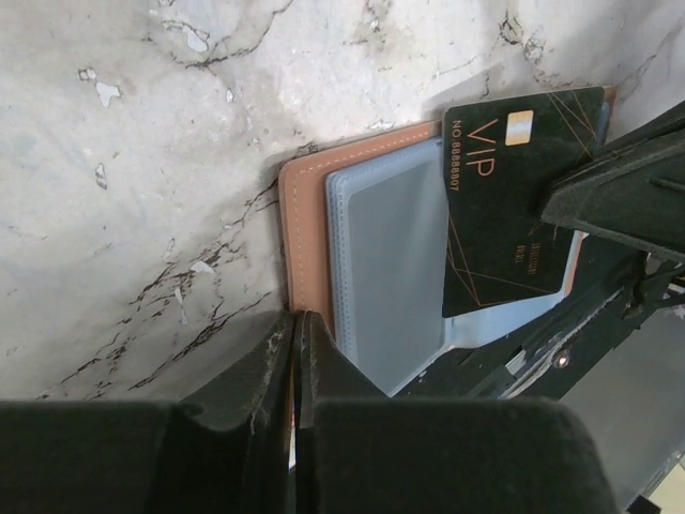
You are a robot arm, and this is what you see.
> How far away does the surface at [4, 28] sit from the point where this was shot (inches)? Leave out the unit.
3.3
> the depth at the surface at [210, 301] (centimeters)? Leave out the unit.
13.1
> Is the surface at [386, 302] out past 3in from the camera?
Yep
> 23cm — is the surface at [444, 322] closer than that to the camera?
Yep
